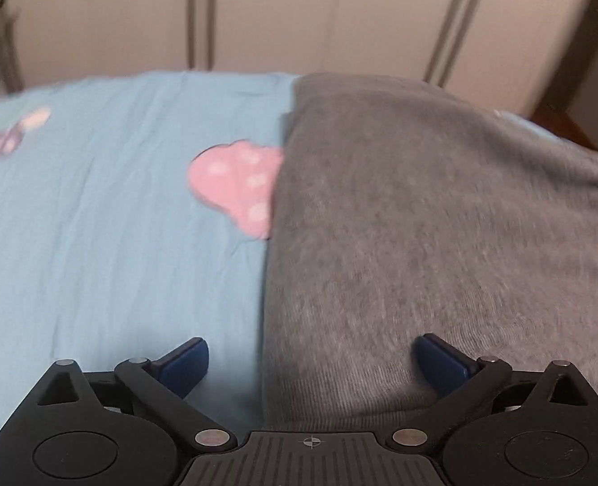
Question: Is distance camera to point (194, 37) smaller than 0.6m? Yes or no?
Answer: no

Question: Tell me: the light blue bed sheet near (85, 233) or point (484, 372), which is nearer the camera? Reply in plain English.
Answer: Point (484, 372) is nearer the lens.

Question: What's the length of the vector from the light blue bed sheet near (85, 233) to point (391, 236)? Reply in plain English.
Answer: It's about 0.233m.

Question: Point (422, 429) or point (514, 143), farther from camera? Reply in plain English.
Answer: Point (514, 143) sits farther back.

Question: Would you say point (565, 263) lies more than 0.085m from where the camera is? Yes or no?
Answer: yes

